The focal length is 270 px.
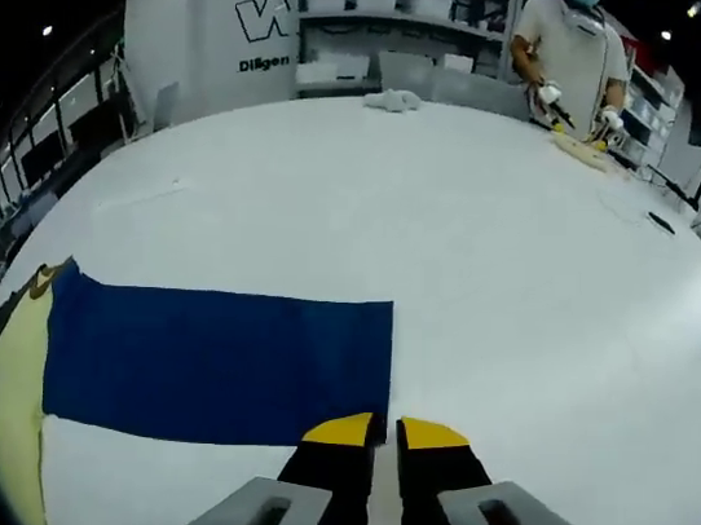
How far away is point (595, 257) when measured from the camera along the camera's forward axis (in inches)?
8.58

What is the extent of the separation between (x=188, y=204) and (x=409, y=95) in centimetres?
58.8

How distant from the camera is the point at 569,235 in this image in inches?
9.60

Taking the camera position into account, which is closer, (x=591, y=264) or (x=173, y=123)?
(x=591, y=264)

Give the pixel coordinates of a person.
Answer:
[573,44]

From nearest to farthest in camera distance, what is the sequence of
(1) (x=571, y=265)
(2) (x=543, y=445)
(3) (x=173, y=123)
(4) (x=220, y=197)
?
(2) (x=543, y=445) → (1) (x=571, y=265) → (4) (x=220, y=197) → (3) (x=173, y=123)

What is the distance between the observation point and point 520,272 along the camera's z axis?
0.198 metres

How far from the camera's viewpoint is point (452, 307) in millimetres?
174

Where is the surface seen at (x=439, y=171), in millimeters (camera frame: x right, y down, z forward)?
(114, -123, 335)

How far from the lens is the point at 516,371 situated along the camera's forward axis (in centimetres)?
13.5

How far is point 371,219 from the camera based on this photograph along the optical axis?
247 mm

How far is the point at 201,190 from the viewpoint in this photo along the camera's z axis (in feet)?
1.018

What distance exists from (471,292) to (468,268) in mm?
26

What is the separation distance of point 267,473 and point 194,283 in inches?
5.93

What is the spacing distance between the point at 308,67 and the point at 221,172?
1.669 m

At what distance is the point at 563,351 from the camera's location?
0.142m

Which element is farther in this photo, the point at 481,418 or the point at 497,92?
the point at 497,92

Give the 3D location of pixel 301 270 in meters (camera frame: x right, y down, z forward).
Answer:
(-0.036, 0.006, 0.200)
